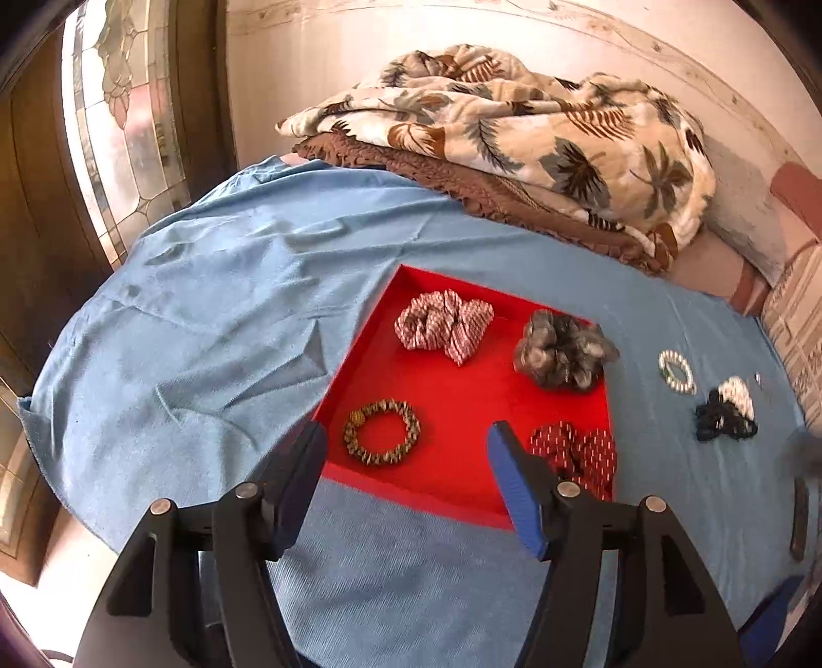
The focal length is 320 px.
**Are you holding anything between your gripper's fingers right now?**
No, my gripper's fingers are open with nothing held between them.

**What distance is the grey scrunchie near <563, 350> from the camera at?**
27.4 cm

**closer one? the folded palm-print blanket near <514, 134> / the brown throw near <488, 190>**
the folded palm-print blanket

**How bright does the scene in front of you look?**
Brightly lit

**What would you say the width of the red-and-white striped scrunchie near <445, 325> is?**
8.3 cm

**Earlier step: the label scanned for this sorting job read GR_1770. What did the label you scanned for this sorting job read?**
The scanned label read GR_1770.

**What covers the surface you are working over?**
The surface is covered with a wrinkled blue cloth.

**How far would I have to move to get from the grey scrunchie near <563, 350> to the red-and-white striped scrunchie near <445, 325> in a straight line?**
11.7 cm

